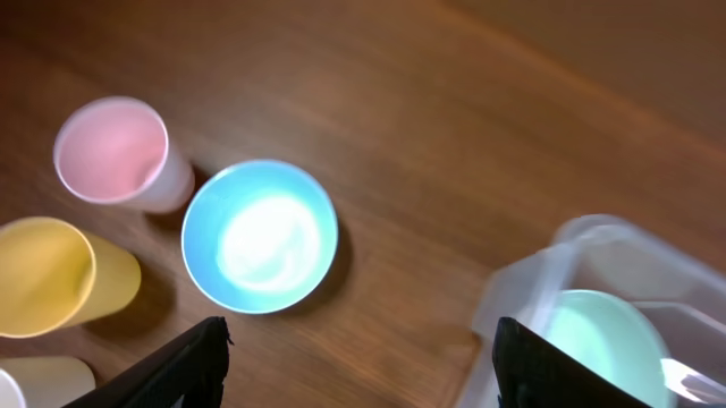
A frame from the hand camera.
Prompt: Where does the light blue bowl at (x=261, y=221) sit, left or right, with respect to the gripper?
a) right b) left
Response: b) left

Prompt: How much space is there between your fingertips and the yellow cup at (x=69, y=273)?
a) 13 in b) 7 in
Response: a) 13 in

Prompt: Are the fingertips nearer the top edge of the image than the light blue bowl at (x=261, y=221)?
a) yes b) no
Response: b) no

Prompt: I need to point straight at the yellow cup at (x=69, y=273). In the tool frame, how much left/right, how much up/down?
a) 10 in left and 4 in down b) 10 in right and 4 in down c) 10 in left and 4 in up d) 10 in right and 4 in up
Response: a) 10 in left and 4 in down

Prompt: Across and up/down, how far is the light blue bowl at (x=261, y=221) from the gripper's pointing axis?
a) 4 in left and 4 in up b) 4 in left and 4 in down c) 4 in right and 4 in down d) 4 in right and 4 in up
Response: b) 4 in left and 4 in down

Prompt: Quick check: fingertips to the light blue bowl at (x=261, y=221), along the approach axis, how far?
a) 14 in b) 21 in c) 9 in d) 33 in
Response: c) 9 in

